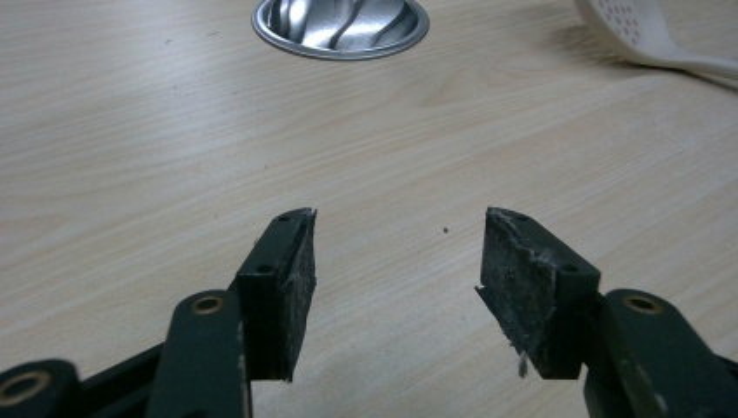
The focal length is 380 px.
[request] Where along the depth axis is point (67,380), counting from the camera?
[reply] 52 mm
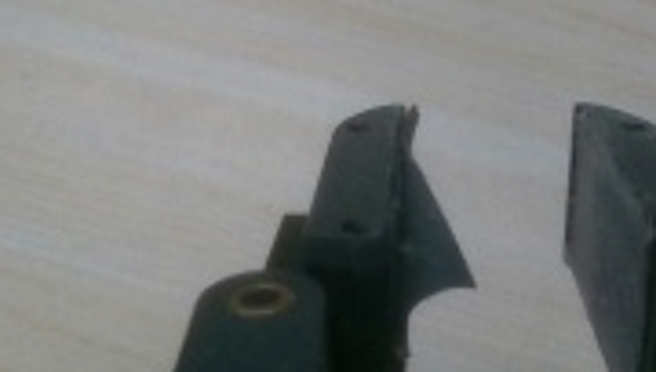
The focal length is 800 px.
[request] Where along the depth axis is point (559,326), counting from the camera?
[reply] 161 mm
